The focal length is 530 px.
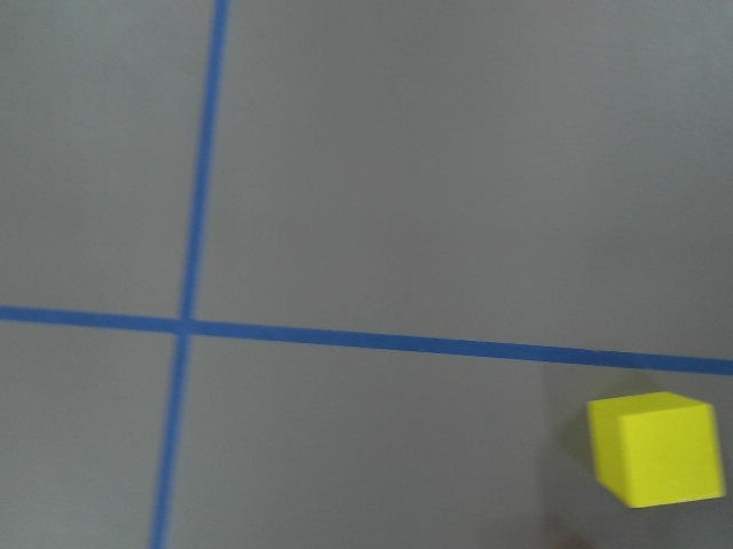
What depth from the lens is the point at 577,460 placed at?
34.1cm

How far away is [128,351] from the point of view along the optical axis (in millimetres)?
358

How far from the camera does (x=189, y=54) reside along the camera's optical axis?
36.3 cm

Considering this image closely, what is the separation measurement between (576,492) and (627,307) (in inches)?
4.87

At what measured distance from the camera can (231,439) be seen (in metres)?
0.353

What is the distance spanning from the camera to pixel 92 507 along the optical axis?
0.356 m

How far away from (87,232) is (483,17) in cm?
30.4

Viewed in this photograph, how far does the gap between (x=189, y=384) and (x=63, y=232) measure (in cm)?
13.6

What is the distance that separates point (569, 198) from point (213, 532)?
1.056ft

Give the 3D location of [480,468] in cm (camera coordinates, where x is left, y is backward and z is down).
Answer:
(-7.4, -34.4, 12.4)

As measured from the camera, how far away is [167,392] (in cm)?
35.6

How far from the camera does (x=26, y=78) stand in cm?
36.8

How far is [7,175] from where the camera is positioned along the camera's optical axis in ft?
1.201

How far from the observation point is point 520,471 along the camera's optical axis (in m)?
0.343

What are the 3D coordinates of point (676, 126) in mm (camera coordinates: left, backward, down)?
(-202, -346, -98)

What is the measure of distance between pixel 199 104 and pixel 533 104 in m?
0.223

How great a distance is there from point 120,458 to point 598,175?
36.8 cm

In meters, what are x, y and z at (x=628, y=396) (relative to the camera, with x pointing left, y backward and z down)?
(-0.168, -0.341, 0.077)
